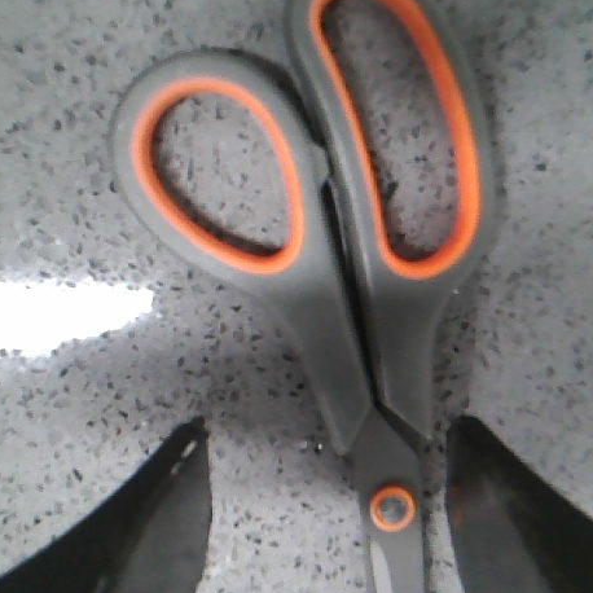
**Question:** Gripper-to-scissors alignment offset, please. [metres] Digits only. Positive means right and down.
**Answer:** [+0.01, -0.02]

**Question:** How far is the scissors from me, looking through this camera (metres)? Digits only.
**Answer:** 0.14

